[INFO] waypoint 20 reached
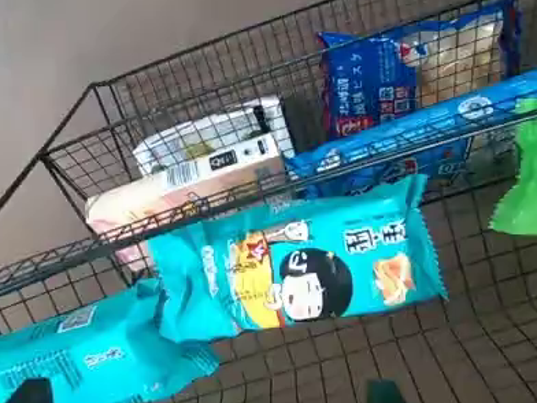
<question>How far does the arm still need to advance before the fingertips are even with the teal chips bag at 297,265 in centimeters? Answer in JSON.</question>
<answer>{"answer_cm": 6.3}</answer>
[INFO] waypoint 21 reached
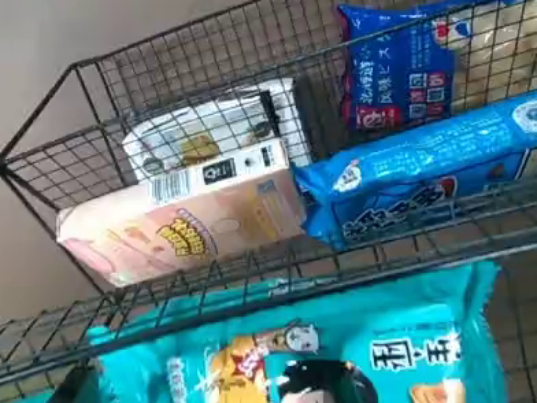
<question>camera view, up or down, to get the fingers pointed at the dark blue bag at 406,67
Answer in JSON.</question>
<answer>{"answer": "up"}</answer>
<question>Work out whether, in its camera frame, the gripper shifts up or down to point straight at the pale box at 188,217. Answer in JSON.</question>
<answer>{"answer": "up"}</answer>
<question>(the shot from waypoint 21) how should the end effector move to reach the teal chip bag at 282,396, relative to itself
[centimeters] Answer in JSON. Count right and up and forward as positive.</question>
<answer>{"right_cm": 2.0, "up_cm": -0.2, "forward_cm": -0.3}</answer>
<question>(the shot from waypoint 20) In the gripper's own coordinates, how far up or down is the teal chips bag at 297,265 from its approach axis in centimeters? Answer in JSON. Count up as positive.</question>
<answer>{"up_cm": 2.0}</answer>
